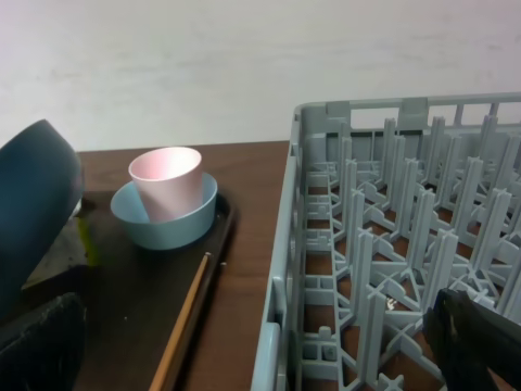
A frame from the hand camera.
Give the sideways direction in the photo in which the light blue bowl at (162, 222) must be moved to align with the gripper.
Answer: right
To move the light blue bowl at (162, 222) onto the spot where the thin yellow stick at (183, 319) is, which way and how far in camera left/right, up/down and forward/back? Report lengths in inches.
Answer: 1.3 inches to the right / 3.0 inches down / 2.4 inches back
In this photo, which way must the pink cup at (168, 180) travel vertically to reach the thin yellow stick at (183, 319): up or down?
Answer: down
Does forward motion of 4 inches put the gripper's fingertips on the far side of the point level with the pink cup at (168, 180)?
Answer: no
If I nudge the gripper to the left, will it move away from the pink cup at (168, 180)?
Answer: no
